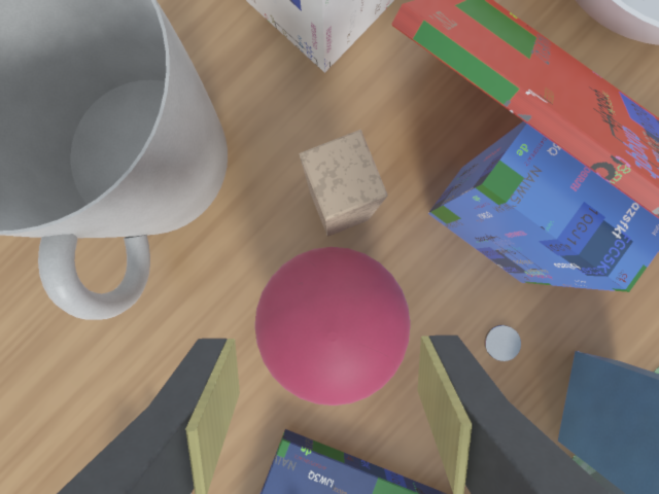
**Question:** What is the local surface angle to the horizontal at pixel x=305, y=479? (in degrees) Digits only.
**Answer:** 0

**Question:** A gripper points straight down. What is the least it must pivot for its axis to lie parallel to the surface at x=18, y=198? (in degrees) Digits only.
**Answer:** 5

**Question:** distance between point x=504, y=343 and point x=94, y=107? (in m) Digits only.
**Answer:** 0.25

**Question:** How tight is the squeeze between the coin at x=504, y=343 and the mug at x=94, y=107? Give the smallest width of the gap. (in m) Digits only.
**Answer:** 0.16

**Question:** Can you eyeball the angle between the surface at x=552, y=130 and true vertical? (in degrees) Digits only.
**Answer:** 45

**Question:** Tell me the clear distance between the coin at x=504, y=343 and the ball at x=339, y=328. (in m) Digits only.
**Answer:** 0.05

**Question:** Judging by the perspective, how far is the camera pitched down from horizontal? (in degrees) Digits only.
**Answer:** 87

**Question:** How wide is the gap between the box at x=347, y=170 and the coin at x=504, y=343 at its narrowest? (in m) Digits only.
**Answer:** 0.08

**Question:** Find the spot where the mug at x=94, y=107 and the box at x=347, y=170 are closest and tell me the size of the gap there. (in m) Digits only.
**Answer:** 0.04

